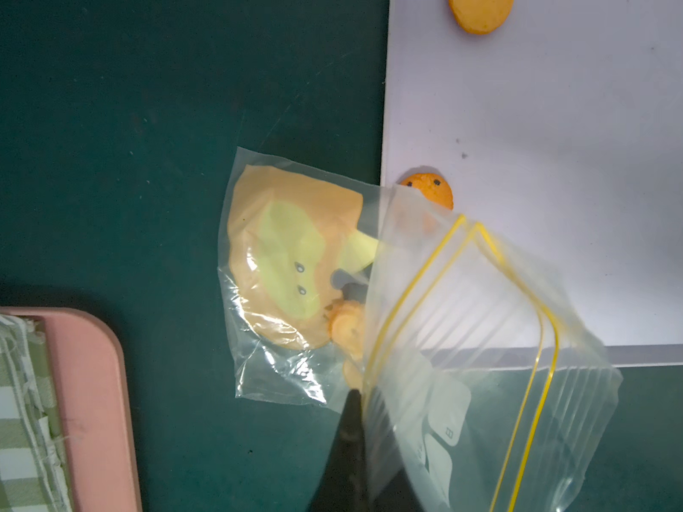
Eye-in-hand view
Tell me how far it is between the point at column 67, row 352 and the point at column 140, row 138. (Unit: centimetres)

Approx. 14.6 cm

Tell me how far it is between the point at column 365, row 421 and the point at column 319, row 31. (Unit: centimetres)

Approx. 19.4 cm

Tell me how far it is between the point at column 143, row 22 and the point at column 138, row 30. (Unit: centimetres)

Approx. 0.5 cm

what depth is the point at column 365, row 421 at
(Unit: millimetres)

Approx. 80 mm

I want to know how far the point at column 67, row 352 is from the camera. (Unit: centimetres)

Approx. 21.2 cm

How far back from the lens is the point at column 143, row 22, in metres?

Approx. 0.170 m

